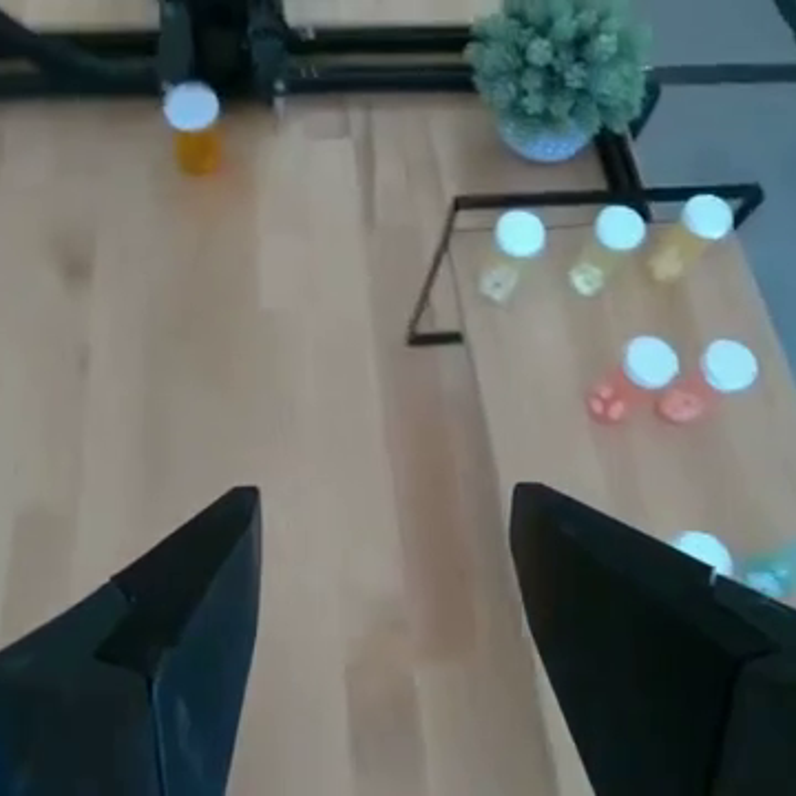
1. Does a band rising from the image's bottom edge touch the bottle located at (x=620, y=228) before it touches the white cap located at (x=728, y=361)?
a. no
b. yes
a
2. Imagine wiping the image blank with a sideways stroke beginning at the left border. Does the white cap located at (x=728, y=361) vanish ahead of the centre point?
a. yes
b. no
b
